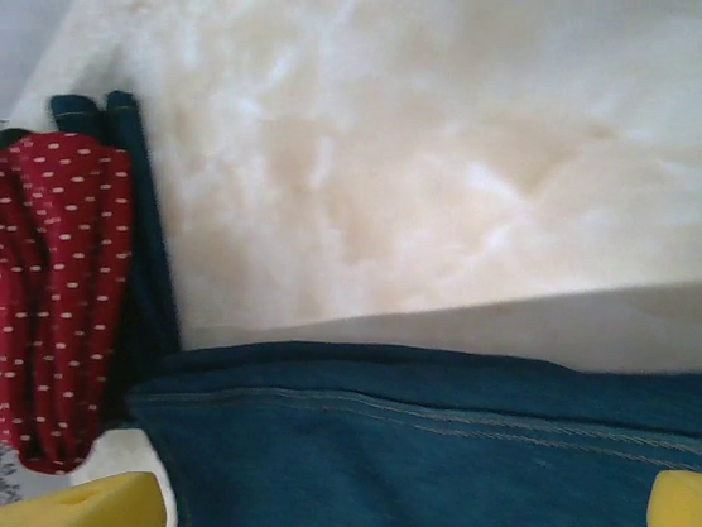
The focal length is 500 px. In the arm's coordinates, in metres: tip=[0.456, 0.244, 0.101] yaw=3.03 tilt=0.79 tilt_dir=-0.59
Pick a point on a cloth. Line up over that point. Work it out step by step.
Cloth: at (66, 183)
Where the gripper would land: (578, 401)
Error right in the image ≈ -0.285 m
Error up in the image ≈ 0.085 m
Image right, in the arm's axes = (cos(yaw), sin(yaw)) = (cos(3.03), sin(3.03)) = (-0.994, 0.111)
Image up, in the arm's axes = (-sin(yaw), cos(yaw)) = (-0.111, -0.994)
Move = error right × image right + error up × image up = -0.285 × (-0.994, 0.111) + 0.085 × (-0.111, -0.994) = (0.274, -0.116) m
Target = tip + move = (0.456, 0.244) + (0.274, -0.116) = (0.730, 0.128) m
Length of the move = √(0.274² + (-0.116)²) = 0.298 m
Lined up to begin with (within 0.02 m)? 0.298 ≥ 0.02, so no
